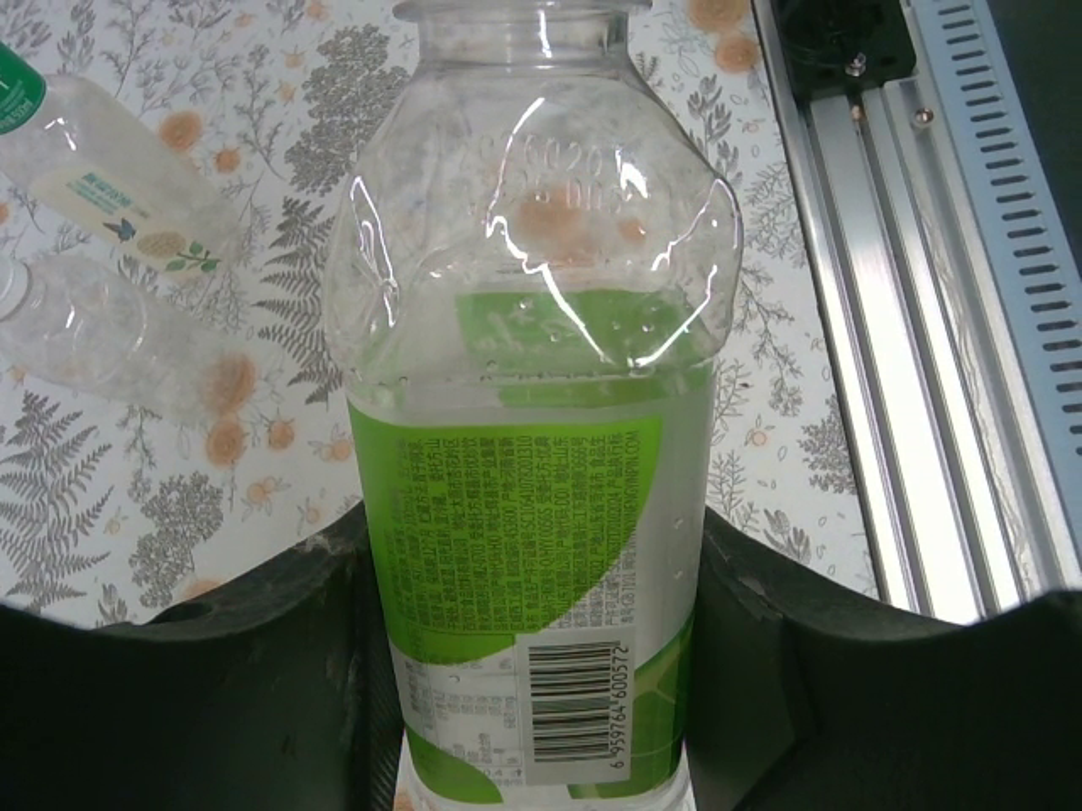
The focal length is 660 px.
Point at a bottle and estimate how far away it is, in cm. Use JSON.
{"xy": [535, 254], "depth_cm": 7.8}
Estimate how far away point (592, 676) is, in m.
0.095
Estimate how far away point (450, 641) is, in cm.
9.3
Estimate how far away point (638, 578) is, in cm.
9.0
